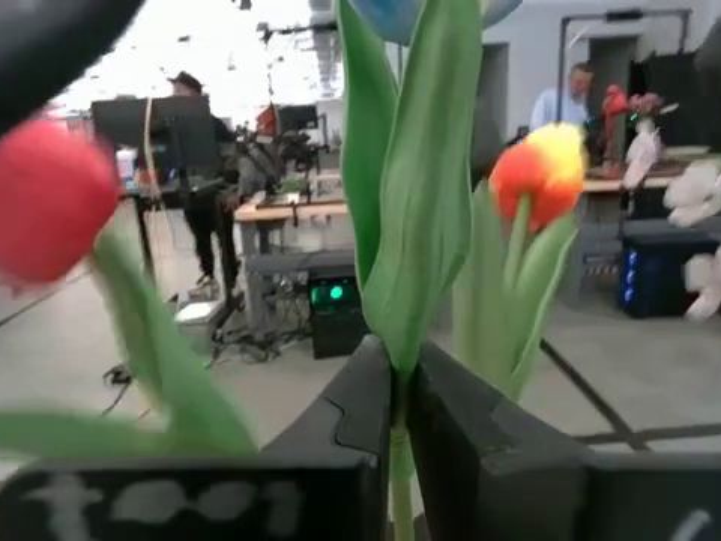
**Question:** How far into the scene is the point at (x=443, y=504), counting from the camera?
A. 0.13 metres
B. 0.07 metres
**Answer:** B.

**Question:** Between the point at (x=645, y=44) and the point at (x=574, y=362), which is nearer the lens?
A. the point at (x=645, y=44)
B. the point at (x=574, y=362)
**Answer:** B.

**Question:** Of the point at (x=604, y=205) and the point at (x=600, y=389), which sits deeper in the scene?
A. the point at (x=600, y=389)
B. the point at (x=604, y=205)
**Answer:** B.

